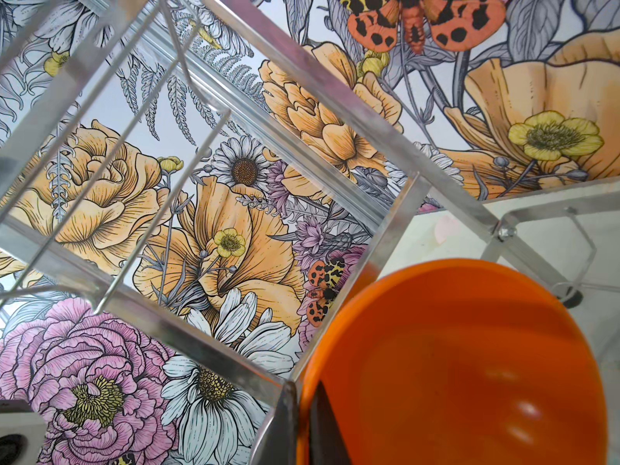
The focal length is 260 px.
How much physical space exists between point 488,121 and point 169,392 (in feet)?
2.148

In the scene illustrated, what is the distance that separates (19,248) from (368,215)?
21.53 inches

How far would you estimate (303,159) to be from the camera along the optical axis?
0.557 m

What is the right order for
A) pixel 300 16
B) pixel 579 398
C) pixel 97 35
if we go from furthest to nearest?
1. pixel 300 16
2. pixel 97 35
3. pixel 579 398

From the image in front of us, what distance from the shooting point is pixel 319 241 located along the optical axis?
0.586 metres

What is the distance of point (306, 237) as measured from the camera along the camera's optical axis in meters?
0.579

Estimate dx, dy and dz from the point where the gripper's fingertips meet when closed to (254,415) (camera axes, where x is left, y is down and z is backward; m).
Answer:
(0.117, 0.312, -0.443)

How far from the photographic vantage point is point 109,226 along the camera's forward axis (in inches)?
19.17

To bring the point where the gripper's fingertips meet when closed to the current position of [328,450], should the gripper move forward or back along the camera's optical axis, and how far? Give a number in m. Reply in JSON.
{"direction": "back", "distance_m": 0.033}

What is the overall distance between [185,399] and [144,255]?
0.284 m

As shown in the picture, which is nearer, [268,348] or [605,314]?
[605,314]

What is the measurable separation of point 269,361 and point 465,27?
56.9 cm

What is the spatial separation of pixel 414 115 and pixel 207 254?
429 mm

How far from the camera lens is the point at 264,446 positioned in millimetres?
60

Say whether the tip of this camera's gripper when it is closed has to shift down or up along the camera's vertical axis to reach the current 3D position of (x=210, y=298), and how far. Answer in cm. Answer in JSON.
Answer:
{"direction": "down", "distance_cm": 7.4}

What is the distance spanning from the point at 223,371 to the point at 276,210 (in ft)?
1.448

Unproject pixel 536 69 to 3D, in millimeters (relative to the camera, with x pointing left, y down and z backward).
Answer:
(-175, -118, -214)

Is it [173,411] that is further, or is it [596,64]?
[173,411]

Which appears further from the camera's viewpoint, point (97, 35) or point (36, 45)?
point (36, 45)

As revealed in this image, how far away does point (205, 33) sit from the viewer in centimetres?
43.3

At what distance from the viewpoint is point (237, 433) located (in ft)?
1.724

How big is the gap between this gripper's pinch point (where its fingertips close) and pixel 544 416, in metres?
0.101

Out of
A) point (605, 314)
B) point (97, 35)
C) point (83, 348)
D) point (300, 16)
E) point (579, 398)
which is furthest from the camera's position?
point (83, 348)

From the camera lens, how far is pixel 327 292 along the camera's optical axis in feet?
1.921

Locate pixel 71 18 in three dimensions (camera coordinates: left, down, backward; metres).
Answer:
(0.439, -0.369, -0.487)

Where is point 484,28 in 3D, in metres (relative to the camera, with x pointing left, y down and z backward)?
(-0.133, -0.145, -0.212)

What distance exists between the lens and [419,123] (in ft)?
1.082
